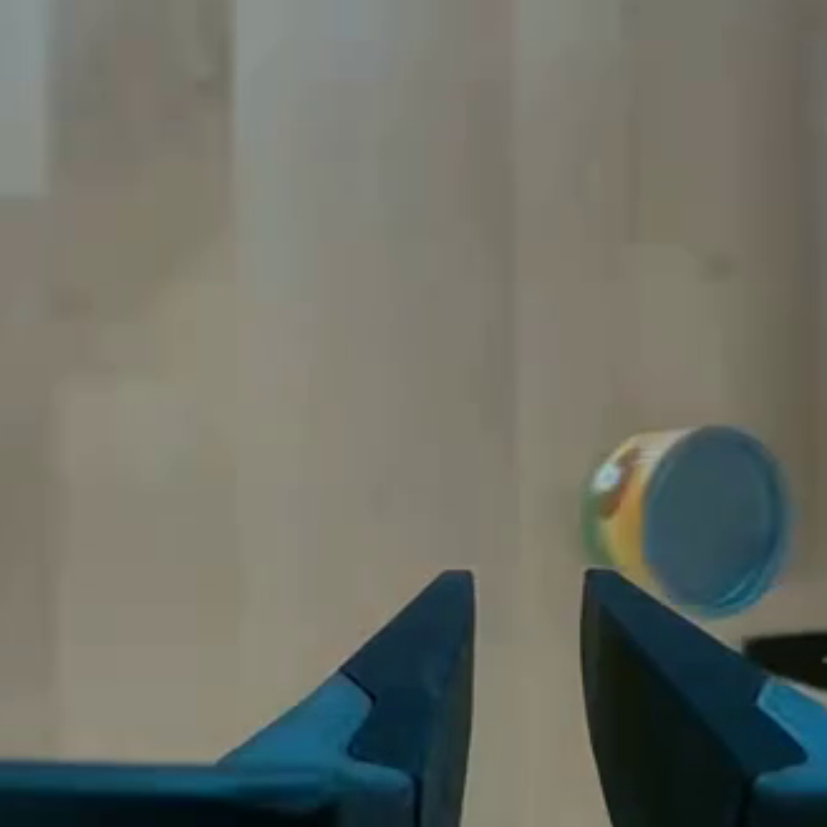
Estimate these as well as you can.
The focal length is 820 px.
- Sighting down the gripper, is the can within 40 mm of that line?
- Nope.
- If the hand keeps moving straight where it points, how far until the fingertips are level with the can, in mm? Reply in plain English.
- Roughly 154 mm ahead of the tips.
